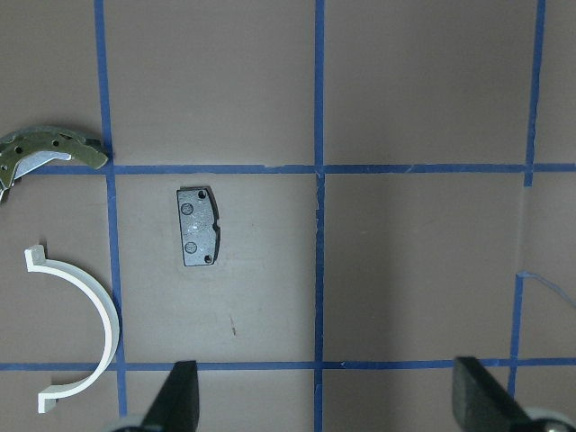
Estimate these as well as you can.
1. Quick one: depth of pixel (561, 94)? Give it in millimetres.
471
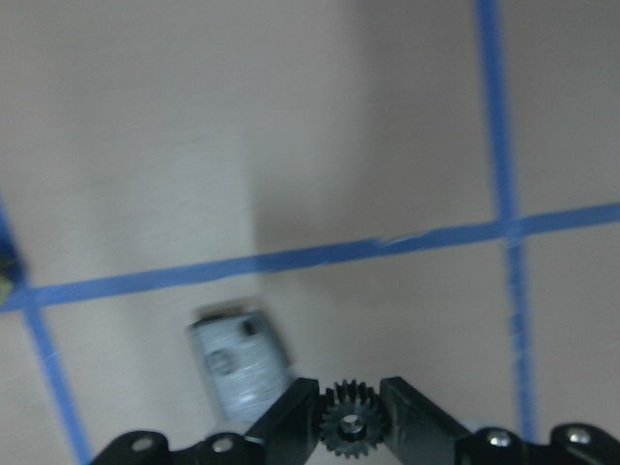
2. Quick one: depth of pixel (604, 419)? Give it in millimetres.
240
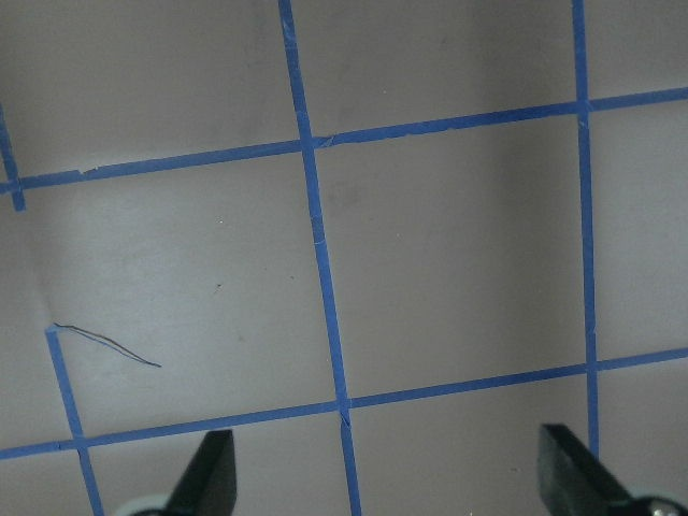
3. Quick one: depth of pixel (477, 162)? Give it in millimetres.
434
